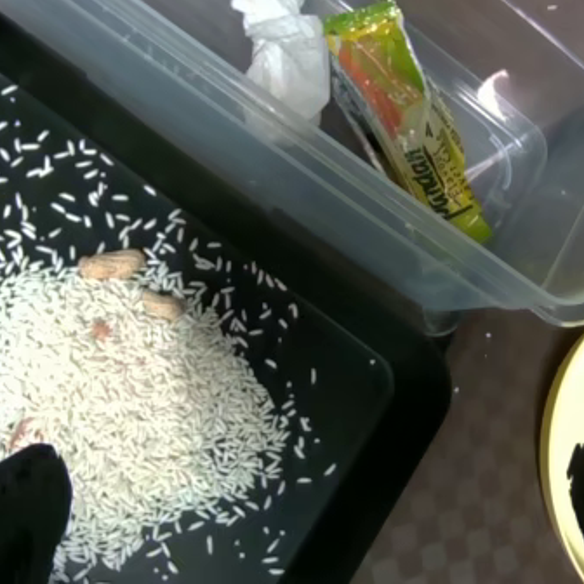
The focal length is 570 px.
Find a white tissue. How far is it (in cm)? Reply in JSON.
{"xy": [289, 68], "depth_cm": 25.1}
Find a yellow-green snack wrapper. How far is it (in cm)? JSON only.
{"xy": [393, 106], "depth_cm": 27.7}
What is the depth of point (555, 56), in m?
0.260
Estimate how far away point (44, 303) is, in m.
0.241
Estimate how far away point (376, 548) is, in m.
0.260
